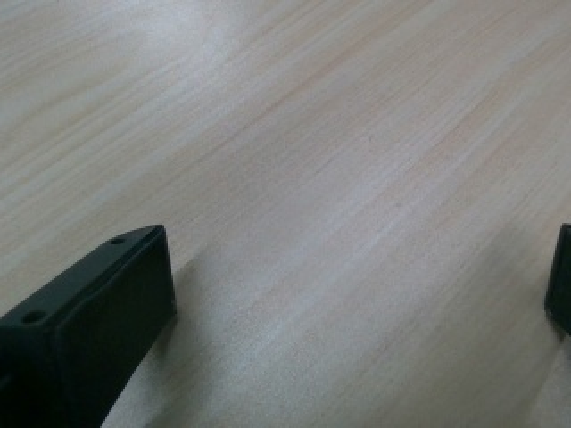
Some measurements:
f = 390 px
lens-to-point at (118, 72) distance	141 mm
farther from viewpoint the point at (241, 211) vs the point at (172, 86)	the point at (172, 86)
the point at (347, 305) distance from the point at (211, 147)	64 mm
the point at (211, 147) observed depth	123 mm
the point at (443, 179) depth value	111 mm
